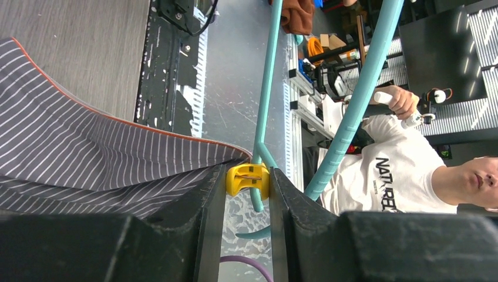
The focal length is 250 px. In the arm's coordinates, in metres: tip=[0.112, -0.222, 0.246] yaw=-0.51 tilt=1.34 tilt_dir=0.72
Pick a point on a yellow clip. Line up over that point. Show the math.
Yellow clip: pixel (248, 175)
Going straight down, the gripper lands at: (80, 193)
Offset right in the image ≈ -0.013 m (measured parallel to the ground, though from here the point appears right of the landing spot)
Offset up in the image ≈ -0.005 m (measured parallel to the ground, though from here the point appears above the landing spot)
Image right, in the arm's axes = (cos(yaw), sin(yaw)) = (cos(-0.51), sin(-0.51)) = (0.873, -0.488)
Image up, in the arm's axes = (-sin(yaw), cos(yaw)) = (0.488, 0.873)
Move = offset right * image right + offset up * image up = -0.013 * (0.873, -0.488) + (-0.005) * (0.488, 0.873) = (-0.014, 0.002) m
Goal = tip + move = (0.112, -0.222) + (-0.014, 0.002) = (0.098, -0.220) m
Distance to move = sqrt((-0.014)^2 + 0.002^2) = 0.014 m
Lined up before the move (within 0.02 m)? 0.014 < 0.02, so yes
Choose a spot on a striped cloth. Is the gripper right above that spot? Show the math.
Striped cloth: pixel (88, 163)
Going straight down, the gripper lands at: (80, 193)
Offset right in the image ≈ 0.002 m
Offset up in the image ≈ 0.032 m
Image right, in the arm's axes = (cos(yaw), sin(yaw)) = (cos(-0.51), sin(-0.51)) = (0.873, -0.488)
Image up, in the arm's axes = (-sin(yaw), cos(yaw)) = (0.488, 0.873)
Move = offset right * image right + offset up * image up = 0.002 * (0.873, -0.488) + 0.032 * (0.488, 0.873) = (0.017, 0.027) m
Goal = tip + move = (0.112, -0.222) + (0.017, 0.027) = (0.129, -0.195) m
Distance to move = sqrt(0.017^2 + 0.027^2) = 0.032 m
Lined up (within 0.02 m)? 0.032 >= 0.02, so no
